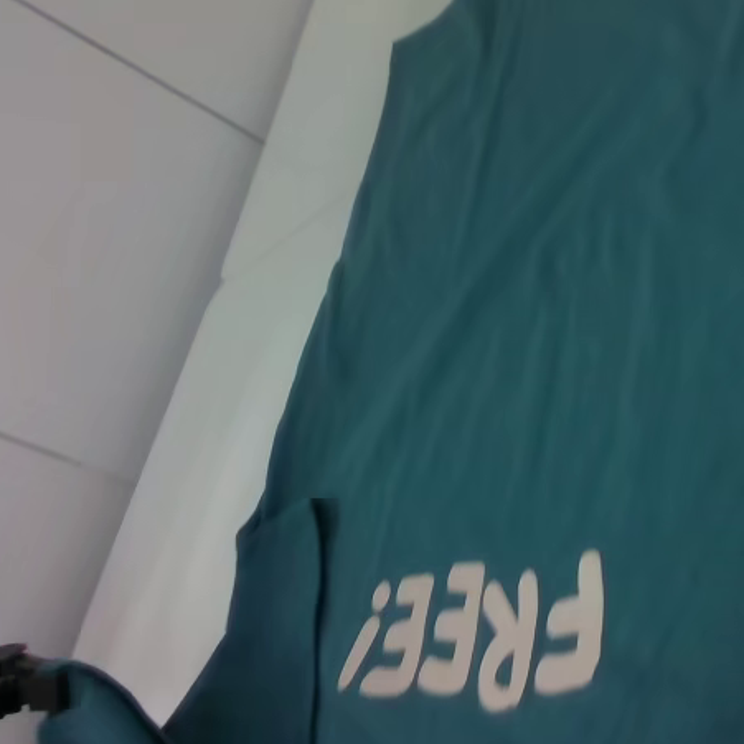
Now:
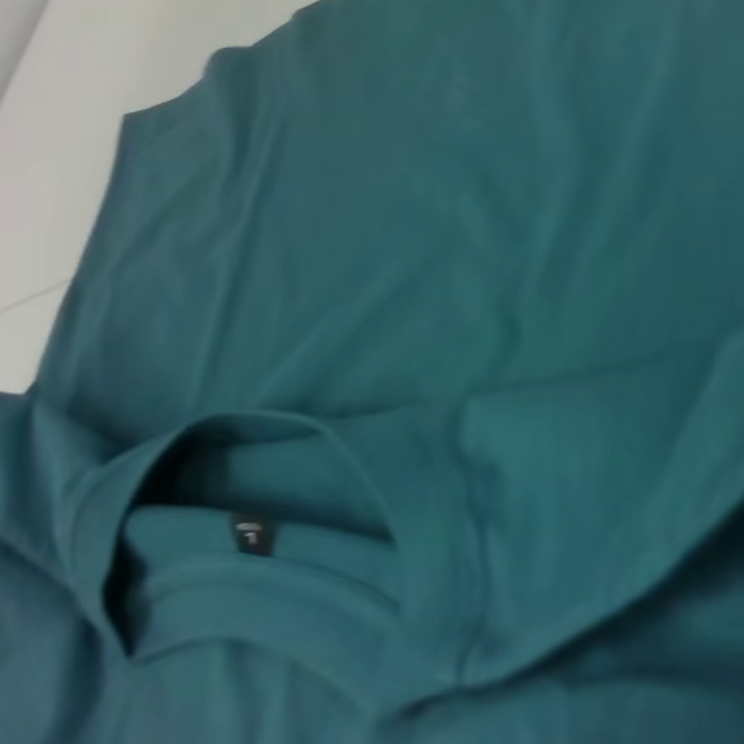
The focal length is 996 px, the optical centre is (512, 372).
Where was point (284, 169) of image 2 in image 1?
[522, 54]
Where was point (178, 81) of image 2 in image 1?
[434, 8]
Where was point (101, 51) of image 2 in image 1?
[370, 1]
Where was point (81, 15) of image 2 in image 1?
out of view
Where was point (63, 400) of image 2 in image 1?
[364, 265]
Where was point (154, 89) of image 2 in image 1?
[415, 20]
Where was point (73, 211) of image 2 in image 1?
[358, 130]
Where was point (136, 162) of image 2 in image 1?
[405, 79]
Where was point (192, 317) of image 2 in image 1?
[456, 182]
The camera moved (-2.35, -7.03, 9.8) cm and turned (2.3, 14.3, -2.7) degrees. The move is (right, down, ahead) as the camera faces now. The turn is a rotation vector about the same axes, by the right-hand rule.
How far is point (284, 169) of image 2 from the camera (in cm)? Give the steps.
Match in image 1: (522, 54)
Lens distortion: small
With the camera's turn undone = (522, 54) rotated by (-2.3, -14.3, 2.7) degrees = (285, 85)
Parallax in y = 85 - 169 = -84 px
Pixels from centre = 85 - 372 = -287 px
Depth = (focal length × move down - pixels from centre × move ahead) / parallax = (996 × (-7.03) - (-287) × 9.8) / (-84) = (-7001.88 - (-2812.6)) / (-84) = -4189.28 / (-84) = 49.9 cm
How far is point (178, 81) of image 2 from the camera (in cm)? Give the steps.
Match in image 1: (434, 8)
Lens distortion: small
With the camera's turn undone = (434, 8) rotated by (-2.3, -14.3, 2.7) degrees = (194, 27)
Parallax in y = 27 - 81 = -54 px
Pixels from centre = 27 - 372 = -345 px
Depth = (focal length × move down - pixels from centre × move ahead) / parallax = (996 × (-7.03) - (-345) × 9.8) / (-54) = (-7001.88 - (-3381)) / (-54) = -3620.88 / (-54) = 67.1 cm
